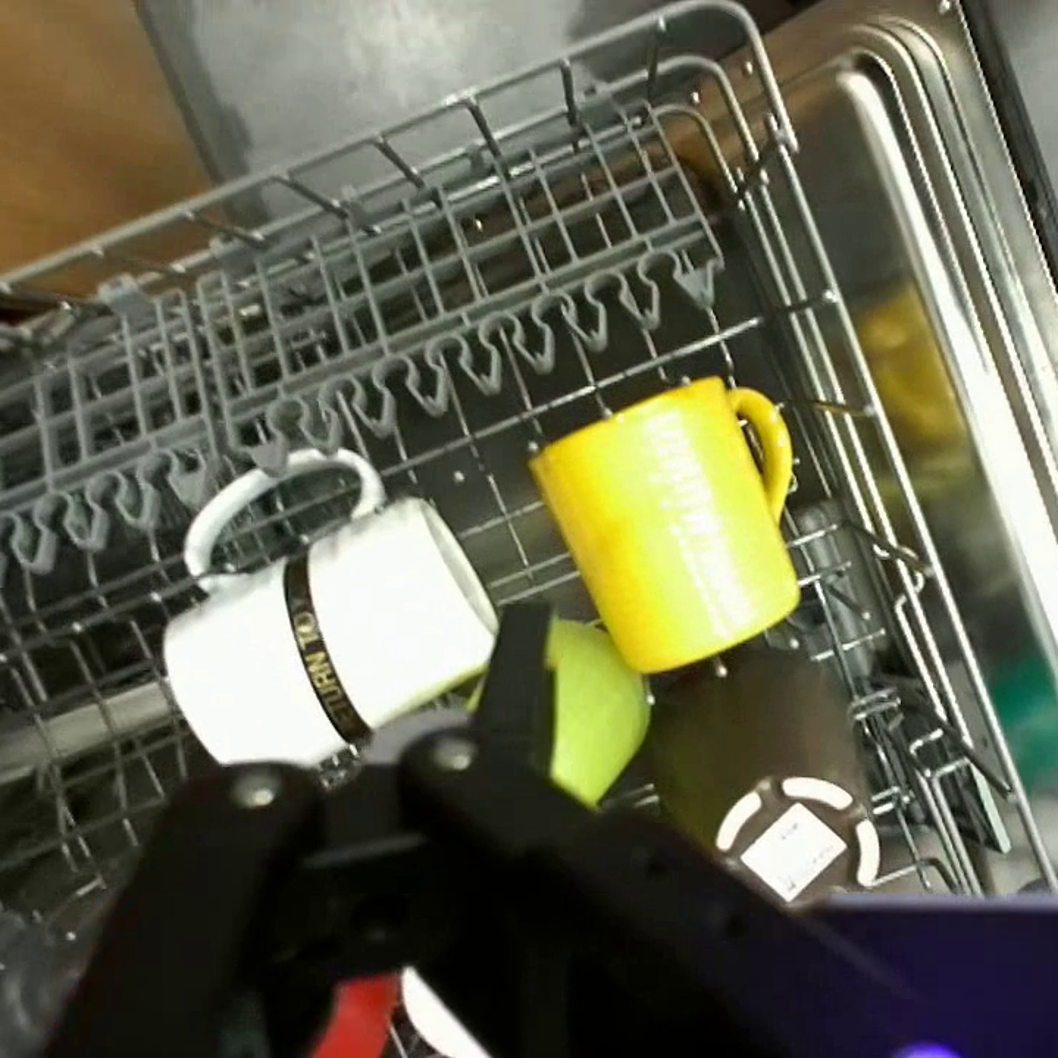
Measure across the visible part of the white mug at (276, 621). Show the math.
Real span ≈ 12.2 cm
Edges: (171, 682), (445, 525)
Span in pixels = √((445 − 171)² + (682 − 525)²) = 316 px
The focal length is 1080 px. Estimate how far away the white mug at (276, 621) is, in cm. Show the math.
Distance from the camera = focal length × real span / span in pixels = 1080 × 12.2 / 316 = 41.7 cm
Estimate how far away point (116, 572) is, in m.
0.498
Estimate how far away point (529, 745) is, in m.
0.125
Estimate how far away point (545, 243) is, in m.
0.396
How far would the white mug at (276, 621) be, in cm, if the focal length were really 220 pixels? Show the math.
Distance from the camera = focal length × real span / span in pixels = 220 × 12.2 / 316 = 8.5 cm
